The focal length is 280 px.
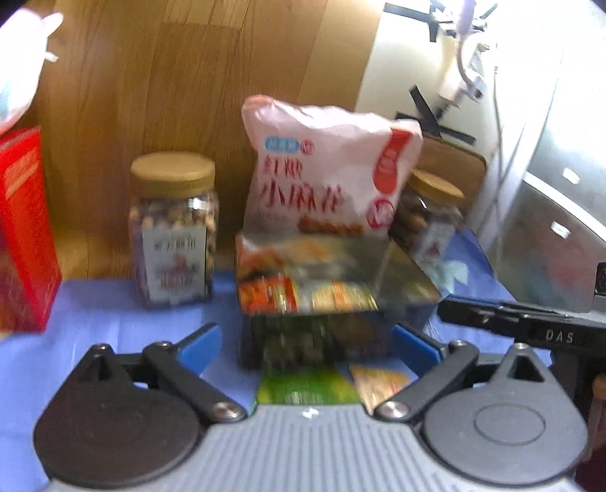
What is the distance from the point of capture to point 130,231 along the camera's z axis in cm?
23.5

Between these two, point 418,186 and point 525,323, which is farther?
point 418,186

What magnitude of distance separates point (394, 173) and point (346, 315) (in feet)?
0.713

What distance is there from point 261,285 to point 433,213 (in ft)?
0.909

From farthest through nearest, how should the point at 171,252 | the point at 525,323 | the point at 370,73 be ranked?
the point at 370,73
the point at 171,252
the point at 525,323

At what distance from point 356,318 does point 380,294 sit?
3.5 centimetres

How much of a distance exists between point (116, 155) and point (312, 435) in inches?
13.41

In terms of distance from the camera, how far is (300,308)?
22.4 cm

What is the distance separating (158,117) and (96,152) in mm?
86

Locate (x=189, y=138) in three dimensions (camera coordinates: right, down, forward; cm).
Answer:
(-14.0, -14.1, 28.4)

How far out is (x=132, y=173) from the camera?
220mm

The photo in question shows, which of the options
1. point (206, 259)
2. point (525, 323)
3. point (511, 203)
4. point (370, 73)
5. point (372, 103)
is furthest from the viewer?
point (511, 203)

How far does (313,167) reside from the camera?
11.75 inches

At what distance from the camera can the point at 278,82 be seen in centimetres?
28.4

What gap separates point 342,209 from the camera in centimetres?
33.1

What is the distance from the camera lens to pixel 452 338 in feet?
1.130

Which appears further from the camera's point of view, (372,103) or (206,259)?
(372,103)

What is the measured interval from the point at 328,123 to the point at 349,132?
2.6cm

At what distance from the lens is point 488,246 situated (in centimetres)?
58.4

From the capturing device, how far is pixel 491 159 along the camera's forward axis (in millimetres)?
535

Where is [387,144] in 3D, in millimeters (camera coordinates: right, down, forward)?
(98, -148, 328)

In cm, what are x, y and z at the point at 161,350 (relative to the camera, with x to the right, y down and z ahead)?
(-5.1, 3.1, 8.4)

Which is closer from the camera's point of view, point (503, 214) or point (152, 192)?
point (152, 192)
